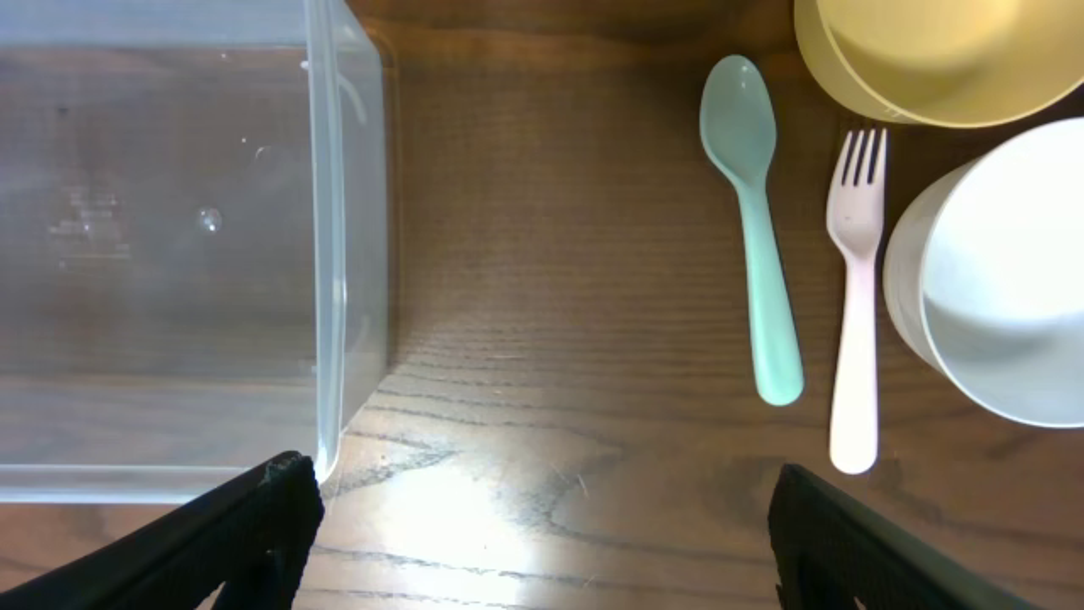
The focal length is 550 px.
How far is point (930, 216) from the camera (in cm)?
21.7
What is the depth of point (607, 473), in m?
0.27
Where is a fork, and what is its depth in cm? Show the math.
Position in the image: (856, 195)
Opposite edges: (847, 473), (858, 133)
Span in pixels = sqrt((858 - 847)^2 + (473 - 133)^2) = 340 px
True span ≈ 16.1 cm
Distance = focal length * true span / span in pixels = 550 * 16.1 / 340 = 26.0 cm
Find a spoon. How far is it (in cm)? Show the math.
Position in the image: (735, 104)
Opposite edges: (723, 59), (792, 401)
Span in pixels = sqrt((792 - 723)^2 + (401 - 59)^2) = 349 px
True span ≈ 16.1 cm
Distance = focal length * true span / span in pixels = 550 * 16.1 / 349 = 25.4 cm
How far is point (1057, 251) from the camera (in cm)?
25.0
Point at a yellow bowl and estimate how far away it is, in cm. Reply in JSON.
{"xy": [935, 61], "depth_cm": 24.4}
